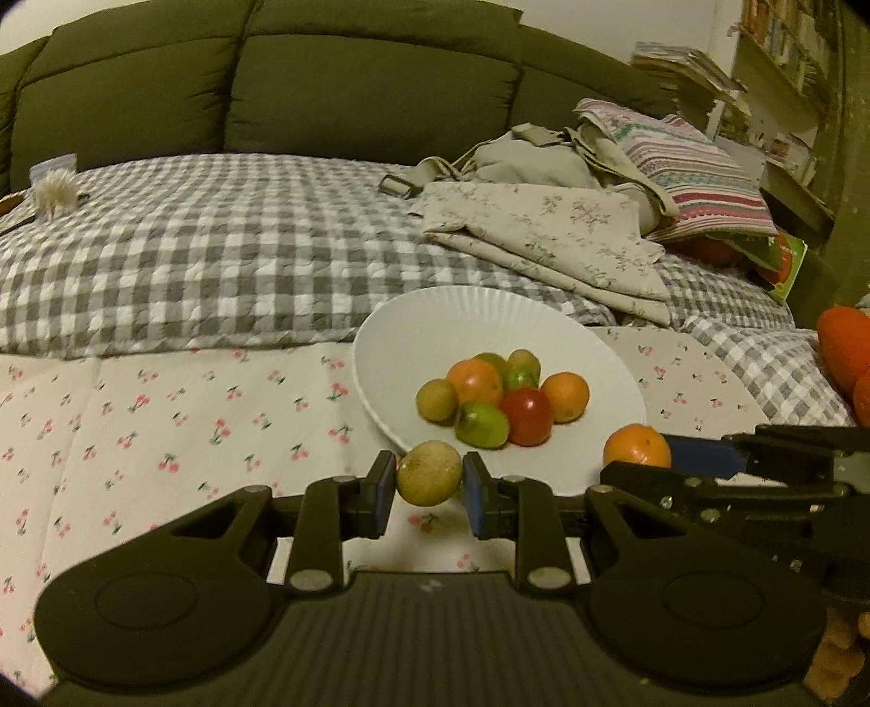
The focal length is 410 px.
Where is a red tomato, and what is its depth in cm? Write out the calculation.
Position in the image: (527, 408)
Endpoints: (521, 388), (536, 445)
Size in the image = √((536 - 521)² + (445 - 388)²) = 59 px
Actual size ≈ 3.9 cm
Distance = focal length · actual size / size in the image = 410 · 3.9 / 59 = 27.1 cm
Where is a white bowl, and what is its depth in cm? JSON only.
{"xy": [412, 340], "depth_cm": 30.4}
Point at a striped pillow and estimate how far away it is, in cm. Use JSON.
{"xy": [717, 199], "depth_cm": 48.9}
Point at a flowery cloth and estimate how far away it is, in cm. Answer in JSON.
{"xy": [584, 234], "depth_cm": 48.9}
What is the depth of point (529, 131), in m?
0.649
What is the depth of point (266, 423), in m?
0.247
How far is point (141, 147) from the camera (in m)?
0.544
